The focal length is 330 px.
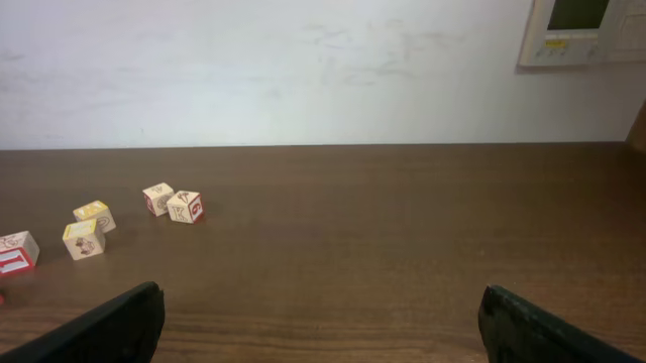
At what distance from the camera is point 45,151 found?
63.1 cm

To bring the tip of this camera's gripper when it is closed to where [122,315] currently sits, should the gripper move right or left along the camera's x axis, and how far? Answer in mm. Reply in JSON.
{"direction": "left", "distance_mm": 46}

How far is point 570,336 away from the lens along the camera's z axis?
0.064 metres

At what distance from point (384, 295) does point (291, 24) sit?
1.409 ft

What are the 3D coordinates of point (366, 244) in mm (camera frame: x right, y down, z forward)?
(54, 74, 378)

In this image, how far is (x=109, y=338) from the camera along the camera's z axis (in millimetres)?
71

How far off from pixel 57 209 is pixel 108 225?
0.369 ft

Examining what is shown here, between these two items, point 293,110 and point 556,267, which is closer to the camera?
point 556,267

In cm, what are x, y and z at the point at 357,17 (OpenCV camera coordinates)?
(5.9, -25.5, 51.1)

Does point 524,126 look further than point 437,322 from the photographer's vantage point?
Yes

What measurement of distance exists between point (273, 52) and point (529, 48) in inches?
16.11

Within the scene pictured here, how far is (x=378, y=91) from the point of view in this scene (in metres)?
0.569

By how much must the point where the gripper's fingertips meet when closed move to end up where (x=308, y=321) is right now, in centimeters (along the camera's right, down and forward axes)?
(-1.0, 9.0, 19.4)

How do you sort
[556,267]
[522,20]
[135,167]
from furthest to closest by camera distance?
[135,167] → [522,20] → [556,267]

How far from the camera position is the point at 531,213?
42.3cm

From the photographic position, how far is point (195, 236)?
39.4cm

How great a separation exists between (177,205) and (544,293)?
41.0 centimetres

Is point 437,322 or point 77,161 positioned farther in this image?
point 77,161

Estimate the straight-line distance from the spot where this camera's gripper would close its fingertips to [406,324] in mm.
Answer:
223

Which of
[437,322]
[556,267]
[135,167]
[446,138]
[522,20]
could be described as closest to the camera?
[437,322]

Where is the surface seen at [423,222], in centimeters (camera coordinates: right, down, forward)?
(13.0, 5.3, 41.2)

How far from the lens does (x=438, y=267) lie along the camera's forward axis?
1.126ft

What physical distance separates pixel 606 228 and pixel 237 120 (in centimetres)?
57.1

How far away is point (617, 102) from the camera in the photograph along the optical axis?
0.559 m

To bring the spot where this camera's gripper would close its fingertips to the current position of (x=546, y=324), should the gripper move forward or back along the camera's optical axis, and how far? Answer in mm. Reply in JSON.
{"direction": "back", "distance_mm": 26}

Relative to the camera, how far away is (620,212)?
0.421m

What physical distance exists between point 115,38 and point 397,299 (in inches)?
23.34
